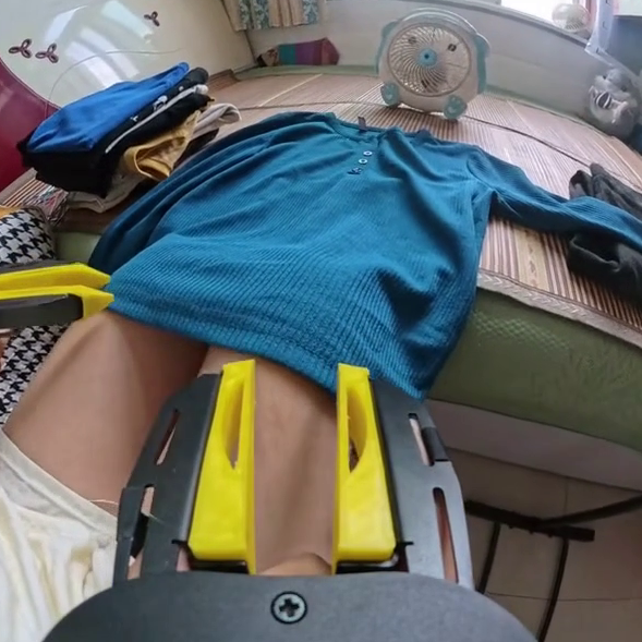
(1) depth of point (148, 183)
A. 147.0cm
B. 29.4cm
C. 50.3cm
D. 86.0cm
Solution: C. 50.3cm
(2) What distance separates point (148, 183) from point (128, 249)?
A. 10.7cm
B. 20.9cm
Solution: B. 20.9cm
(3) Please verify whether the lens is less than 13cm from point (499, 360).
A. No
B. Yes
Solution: A. No
